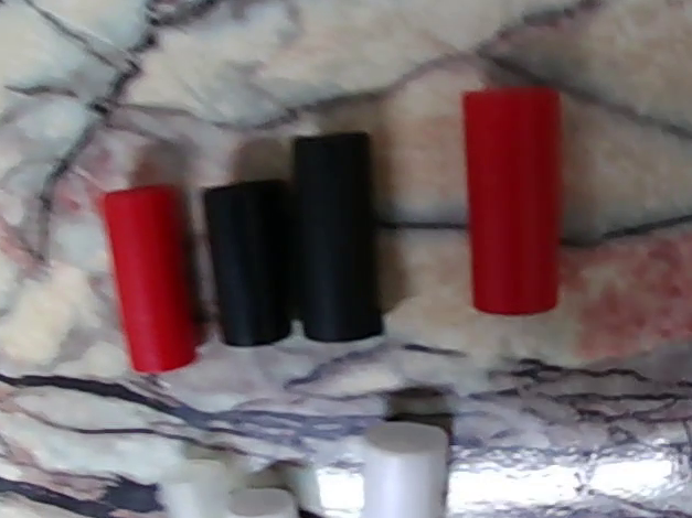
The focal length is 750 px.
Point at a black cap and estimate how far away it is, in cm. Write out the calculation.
Pixel: (328, 168)
Edge pixels: (328, 134), (342, 341)
Apparent span = √((342 - 328)² + (341 - 134)²) = 207 px
Actual span ≈ 3.7 cm
Depth = focal length × actual span / apparent span = 750 × 3.7 / 207 = 13.4 cm
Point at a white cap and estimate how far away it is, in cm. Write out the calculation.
Pixel: (406, 457)
Edge pixels: (363, 500), (441, 503)
Apparent span = √((441 - 363)² + (503 - 500)²) = 78 px
Actual span ≈ 1.5 cm
Depth = focal length × actual span / apparent span = 750 × 1.5 / 78 = 14.4 cm
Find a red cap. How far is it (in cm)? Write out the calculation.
Pixel: (509, 125)
Edge pixels: (512, 88), (512, 314)
Apparent span = 314 - 88 = 226 px
Actual span ≈ 3.8 cm
Depth = focal length × actual span / apparent span = 750 × 3.8 / 226 = 12.6 cm
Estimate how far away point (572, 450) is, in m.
0.139
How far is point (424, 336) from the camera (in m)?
0.144
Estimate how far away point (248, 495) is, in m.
0.155
